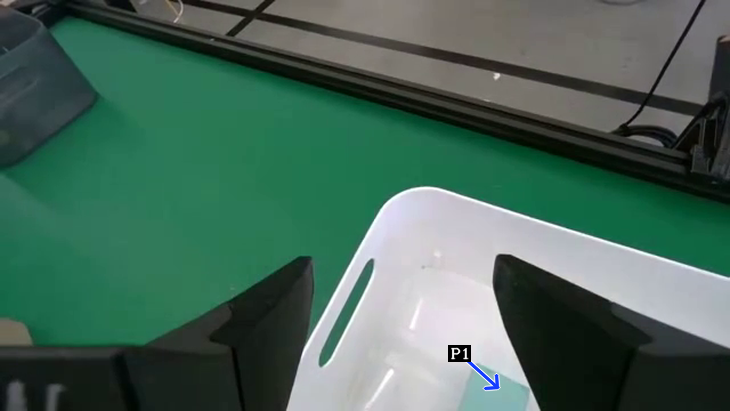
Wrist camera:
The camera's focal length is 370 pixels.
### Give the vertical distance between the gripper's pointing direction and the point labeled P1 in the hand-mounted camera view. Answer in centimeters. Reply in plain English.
Estimate: 9.4 cm down.

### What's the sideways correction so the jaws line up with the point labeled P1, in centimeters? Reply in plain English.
My estimate is 5.6 cm to the right.

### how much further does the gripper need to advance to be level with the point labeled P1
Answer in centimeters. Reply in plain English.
About 4.5 cm.

